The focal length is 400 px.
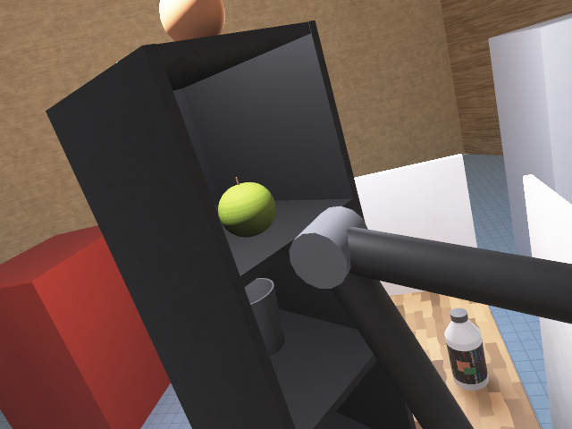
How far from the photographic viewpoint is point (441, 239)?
1042mm

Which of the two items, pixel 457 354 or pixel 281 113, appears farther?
pixel 457 354

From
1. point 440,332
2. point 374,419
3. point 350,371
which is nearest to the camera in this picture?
point 350,371

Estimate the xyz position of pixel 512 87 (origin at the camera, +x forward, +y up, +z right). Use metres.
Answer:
(1.776, 0.572, 1.018)

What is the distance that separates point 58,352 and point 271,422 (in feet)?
4.85

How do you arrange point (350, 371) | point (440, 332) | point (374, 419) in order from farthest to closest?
point (440, 332), point (374, 419), point (350, 371)

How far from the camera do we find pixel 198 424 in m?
0.67

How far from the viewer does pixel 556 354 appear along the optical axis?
0.99 metres

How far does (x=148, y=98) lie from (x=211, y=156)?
1.173ft

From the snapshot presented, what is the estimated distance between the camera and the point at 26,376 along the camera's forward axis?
1694 millimetres

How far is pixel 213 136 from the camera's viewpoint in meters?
0.68

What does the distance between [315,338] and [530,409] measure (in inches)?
15.75

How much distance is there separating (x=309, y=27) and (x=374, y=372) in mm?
527

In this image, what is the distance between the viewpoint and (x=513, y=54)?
1674mm

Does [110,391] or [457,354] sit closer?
[457,354]

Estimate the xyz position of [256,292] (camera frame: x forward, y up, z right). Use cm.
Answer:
(67.6, -13.4, -5.0)

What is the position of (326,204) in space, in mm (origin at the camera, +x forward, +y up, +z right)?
(542, 14, 56)

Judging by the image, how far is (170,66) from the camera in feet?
1.28

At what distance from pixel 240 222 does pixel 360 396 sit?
0.43 metres

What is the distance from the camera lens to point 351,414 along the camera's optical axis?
0.75 metres

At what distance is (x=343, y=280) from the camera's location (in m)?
0.38

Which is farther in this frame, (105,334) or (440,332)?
(105,334)

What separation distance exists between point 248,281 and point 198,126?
0.38 metres
